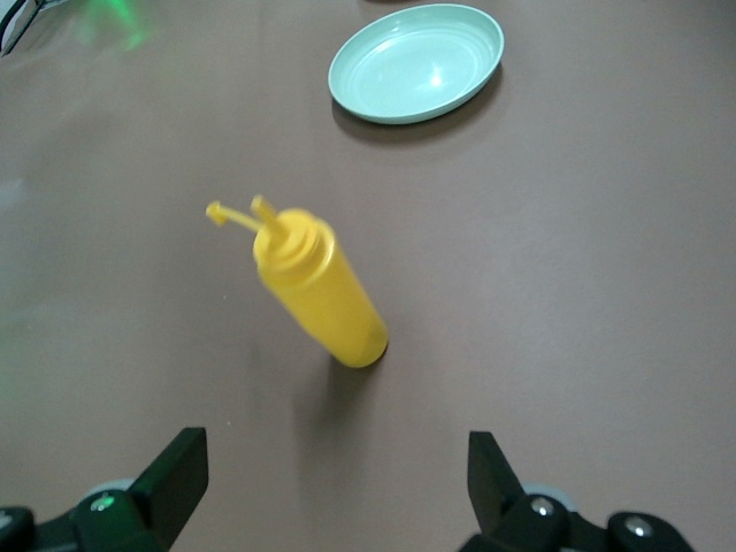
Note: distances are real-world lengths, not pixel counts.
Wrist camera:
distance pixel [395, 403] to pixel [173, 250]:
11.8 inches.
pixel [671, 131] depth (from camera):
15.4 inches.
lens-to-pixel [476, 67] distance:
19.1 inches.
